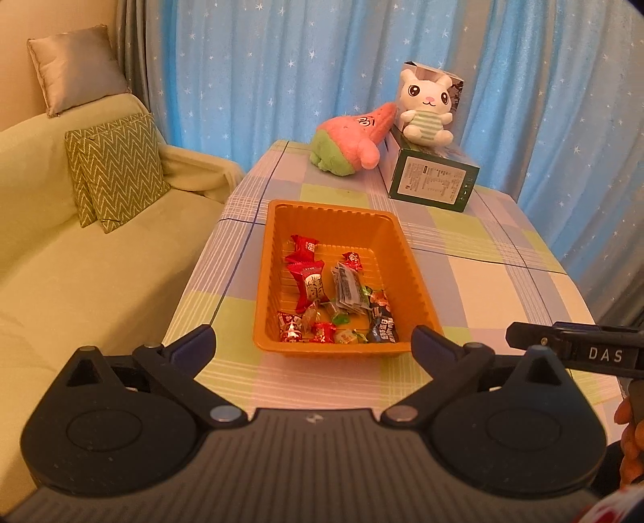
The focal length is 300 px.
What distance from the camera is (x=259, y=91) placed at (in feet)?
3.312

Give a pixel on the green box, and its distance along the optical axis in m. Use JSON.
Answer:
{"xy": [435, 181], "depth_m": 0.636}

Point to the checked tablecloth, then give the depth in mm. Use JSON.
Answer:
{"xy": [475, 290], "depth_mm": 477}

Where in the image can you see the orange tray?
[278, 225]

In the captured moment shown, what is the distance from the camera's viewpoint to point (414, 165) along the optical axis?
24.23 inches

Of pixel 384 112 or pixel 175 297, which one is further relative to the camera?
pixel 175 297

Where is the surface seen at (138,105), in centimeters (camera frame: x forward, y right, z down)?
(104.8, -78.2, -66.2)

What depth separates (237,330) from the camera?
360 mm

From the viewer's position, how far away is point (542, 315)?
446mm

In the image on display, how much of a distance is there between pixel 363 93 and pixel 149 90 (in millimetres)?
978

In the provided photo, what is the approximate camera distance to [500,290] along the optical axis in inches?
19.13

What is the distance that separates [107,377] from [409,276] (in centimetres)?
38.7

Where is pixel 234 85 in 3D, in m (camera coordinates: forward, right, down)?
(1.036, -0.321, -0.675)

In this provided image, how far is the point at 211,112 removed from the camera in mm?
1149

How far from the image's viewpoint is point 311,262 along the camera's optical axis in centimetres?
40.8

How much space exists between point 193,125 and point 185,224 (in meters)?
0.511

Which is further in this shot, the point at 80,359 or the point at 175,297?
the point at 175,297

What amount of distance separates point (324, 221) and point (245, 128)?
85.9 cm

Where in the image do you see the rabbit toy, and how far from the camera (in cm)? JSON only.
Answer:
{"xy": [427, 109], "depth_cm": 57.5}

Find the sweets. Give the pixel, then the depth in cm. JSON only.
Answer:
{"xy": [310, 286], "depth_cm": 38.9}

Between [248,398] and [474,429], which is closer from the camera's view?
[474,429]

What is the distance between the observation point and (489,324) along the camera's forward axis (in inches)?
16.62
